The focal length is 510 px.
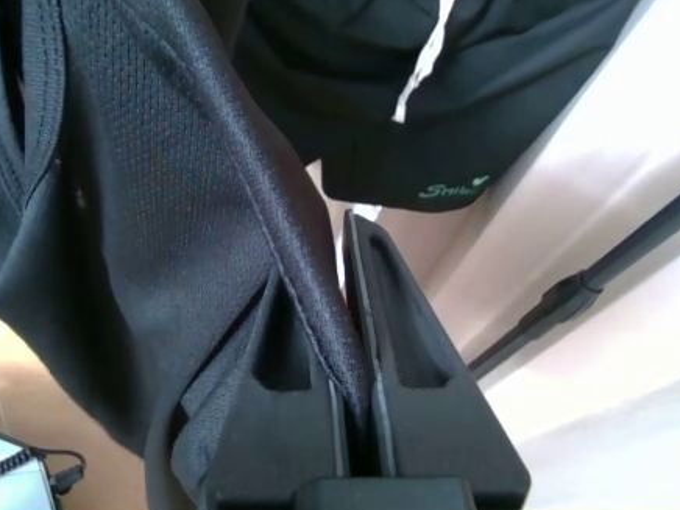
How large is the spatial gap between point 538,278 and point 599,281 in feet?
1.33

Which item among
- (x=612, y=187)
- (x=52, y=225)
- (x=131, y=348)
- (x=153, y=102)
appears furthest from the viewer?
(x=612, y=187)

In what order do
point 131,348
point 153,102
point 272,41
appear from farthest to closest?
point 272,41 → point 131,348 → point 153,102

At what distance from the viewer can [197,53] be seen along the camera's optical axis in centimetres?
9.7

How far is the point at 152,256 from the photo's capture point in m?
0.14

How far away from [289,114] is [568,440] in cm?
69.6

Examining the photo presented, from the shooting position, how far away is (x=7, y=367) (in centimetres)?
101.9

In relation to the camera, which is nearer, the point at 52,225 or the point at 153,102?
the point at 153,102

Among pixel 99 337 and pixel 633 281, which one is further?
pixel 633 281

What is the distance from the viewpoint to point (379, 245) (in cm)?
12.0

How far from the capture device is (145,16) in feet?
0.32

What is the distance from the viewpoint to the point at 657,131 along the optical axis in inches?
22.73

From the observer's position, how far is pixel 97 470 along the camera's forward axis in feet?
3.19

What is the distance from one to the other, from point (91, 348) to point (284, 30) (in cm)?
43.6

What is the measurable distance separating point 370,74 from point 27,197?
481 millimetres

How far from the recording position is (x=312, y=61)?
1.790ft

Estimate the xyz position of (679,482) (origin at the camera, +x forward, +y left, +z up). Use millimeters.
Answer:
(645, -410, -277)

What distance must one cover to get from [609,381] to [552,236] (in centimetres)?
22.7

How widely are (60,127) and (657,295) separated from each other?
63.9cm

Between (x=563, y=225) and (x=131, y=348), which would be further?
(x=563, y=225)

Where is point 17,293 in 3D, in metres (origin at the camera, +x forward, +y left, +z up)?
(0.153, 0.104, -0.013)

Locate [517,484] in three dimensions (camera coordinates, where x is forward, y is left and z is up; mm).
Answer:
(72, -24, -32)

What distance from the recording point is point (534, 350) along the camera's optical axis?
2.516 ft
